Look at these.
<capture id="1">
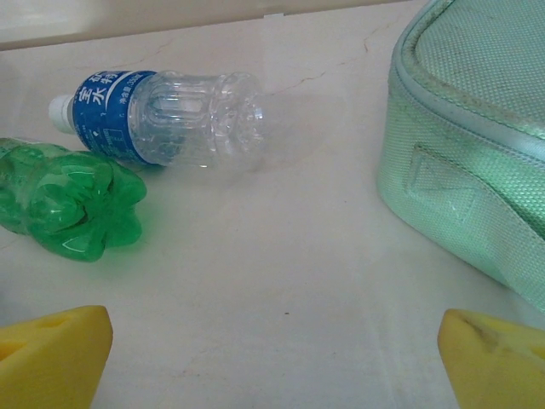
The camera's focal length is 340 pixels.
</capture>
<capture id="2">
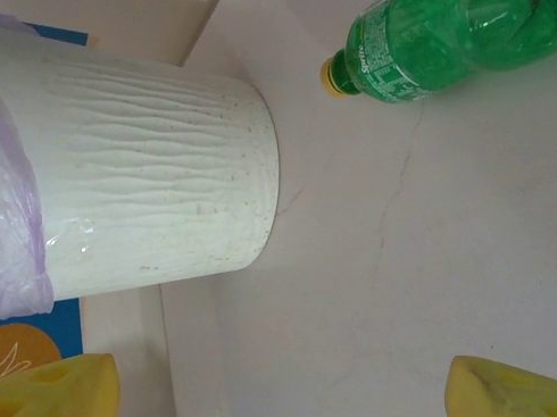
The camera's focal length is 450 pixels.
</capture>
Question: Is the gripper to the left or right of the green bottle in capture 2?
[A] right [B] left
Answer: [B] left

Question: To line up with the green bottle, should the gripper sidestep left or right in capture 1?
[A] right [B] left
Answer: [B] left

